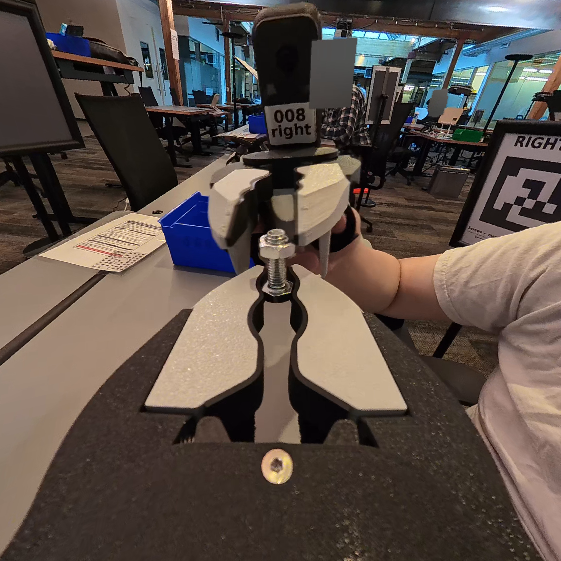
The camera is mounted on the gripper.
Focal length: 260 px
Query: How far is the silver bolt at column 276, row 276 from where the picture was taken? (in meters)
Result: Somewhere near 0.108 m.
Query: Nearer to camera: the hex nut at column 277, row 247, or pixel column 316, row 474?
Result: The closer one is pixel column 316, row 474.
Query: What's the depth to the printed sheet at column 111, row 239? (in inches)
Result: Somewhere near 24.9 in.
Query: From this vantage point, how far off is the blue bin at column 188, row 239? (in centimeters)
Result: Depth: 51.4 cm.
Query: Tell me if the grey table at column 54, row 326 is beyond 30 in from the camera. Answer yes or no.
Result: No.
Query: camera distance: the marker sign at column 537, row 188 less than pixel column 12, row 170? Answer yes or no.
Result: Yes.
